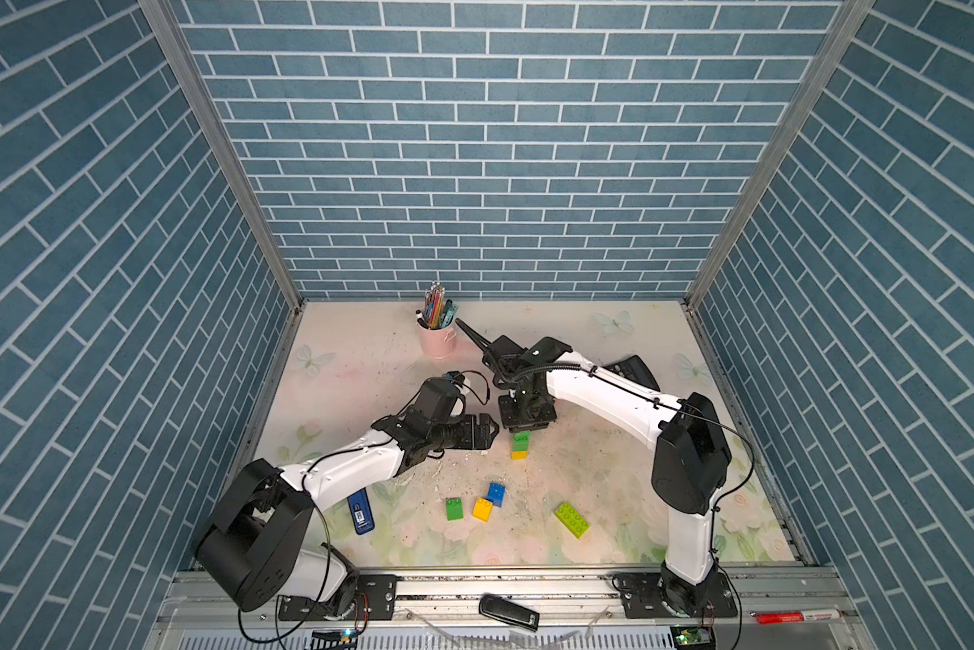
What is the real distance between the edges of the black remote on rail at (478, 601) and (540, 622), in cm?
11.0
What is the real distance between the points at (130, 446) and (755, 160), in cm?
135.4
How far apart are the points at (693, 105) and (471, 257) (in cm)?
60.4
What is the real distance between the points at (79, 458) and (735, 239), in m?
1.39
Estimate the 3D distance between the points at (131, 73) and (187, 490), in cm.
73.9
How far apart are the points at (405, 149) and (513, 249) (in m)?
0.37
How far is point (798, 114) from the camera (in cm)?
84.7
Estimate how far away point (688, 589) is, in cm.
64.8
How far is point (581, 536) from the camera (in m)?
0.82
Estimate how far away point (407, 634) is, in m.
0.72
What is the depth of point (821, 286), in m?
0.81
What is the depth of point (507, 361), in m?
0.70
